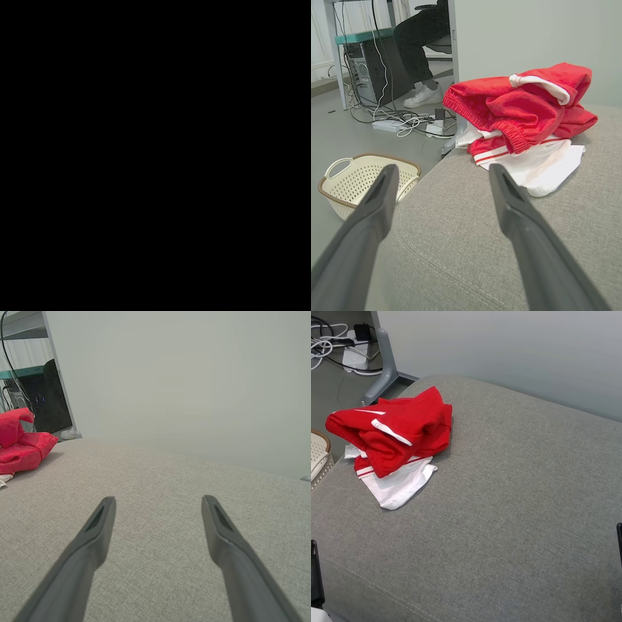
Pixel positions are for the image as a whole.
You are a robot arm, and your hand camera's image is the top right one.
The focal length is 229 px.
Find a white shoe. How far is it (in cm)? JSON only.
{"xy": [423, 95], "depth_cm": 158.4}
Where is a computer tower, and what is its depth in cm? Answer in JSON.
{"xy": [371, 70], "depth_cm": 149.4}
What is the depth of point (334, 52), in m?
1.45
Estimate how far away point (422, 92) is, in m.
1.58
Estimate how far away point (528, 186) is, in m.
0.26
